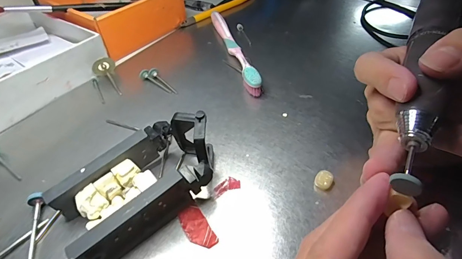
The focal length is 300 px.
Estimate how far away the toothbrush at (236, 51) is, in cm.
32.8
